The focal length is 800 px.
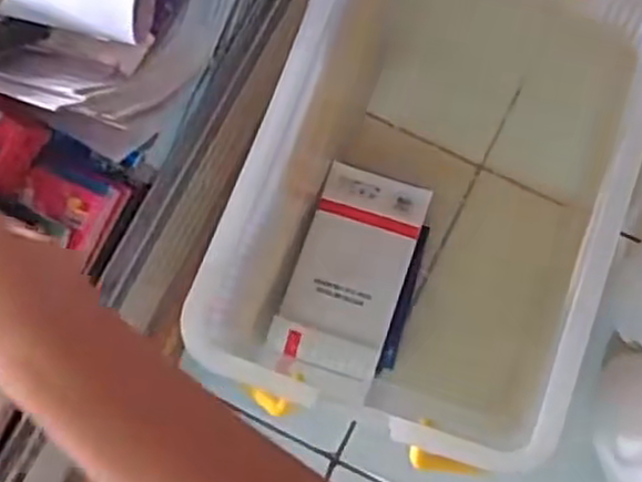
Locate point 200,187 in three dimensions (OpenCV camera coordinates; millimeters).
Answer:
(-88, -40, 614)

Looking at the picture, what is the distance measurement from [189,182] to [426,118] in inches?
9.81

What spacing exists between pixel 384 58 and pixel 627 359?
0.349 metres

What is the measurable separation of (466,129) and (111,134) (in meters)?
0.321

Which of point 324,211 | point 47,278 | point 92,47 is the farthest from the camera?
point 324,211

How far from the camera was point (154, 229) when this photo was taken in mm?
605

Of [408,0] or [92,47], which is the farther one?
[408,0]

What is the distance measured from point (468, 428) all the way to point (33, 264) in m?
0.489

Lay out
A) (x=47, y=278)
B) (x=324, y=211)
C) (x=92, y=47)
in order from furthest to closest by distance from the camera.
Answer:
(x=324, y=211), (x=92, y=47), (x=47, y=278)

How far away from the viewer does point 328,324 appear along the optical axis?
674 millimetres

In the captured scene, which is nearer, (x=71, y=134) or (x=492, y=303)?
(x=71, y=134)

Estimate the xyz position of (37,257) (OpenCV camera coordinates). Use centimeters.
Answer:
(-9.1, 0.5, 27.7)

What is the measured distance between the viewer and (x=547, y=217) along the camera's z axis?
0.722 m

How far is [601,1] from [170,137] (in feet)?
1.094

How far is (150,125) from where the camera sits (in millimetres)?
604

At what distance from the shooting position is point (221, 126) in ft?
2.013

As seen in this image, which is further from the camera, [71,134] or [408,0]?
[408,0]

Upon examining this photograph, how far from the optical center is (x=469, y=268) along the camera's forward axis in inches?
28.56

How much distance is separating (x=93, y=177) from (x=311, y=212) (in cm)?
17.9

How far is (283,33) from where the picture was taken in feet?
1.992

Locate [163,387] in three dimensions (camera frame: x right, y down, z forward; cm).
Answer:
(-5.2, 4.9, 28.4)

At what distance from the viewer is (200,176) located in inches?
24.15

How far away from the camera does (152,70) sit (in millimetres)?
589
